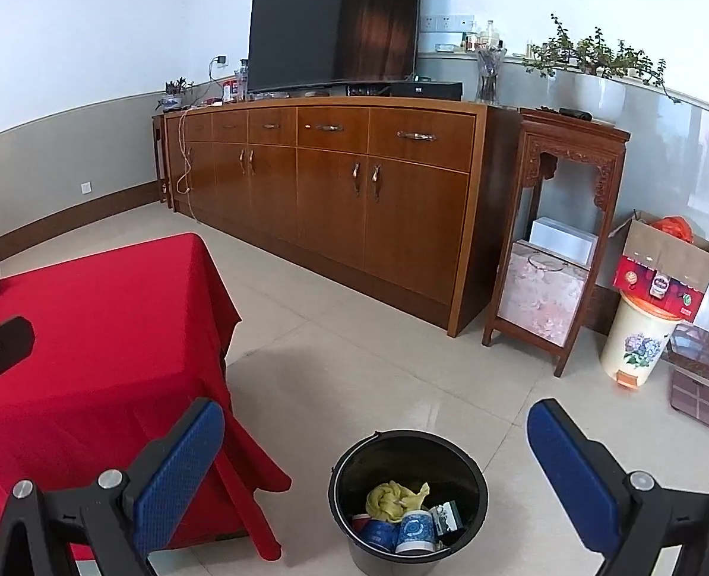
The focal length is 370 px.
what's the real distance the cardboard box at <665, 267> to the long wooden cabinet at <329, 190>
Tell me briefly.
roughly 48.0 inches
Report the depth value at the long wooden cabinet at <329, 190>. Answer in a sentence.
The camera is 54.9 inches from the long wooden cabinet at <329, 190>.
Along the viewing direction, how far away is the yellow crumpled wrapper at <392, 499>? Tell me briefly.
23.8 inches.
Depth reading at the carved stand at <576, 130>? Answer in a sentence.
I'd estimate 29.7 inches.
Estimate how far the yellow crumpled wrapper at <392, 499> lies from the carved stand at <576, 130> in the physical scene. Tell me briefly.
Around 38.2 inches.
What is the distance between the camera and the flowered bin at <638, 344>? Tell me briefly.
Somewhere near 35.7 inches.
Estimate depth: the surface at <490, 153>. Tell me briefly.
Depth: 38.6 inches.
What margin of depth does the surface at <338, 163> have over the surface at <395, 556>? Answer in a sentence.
The gap is 36.7 inches.
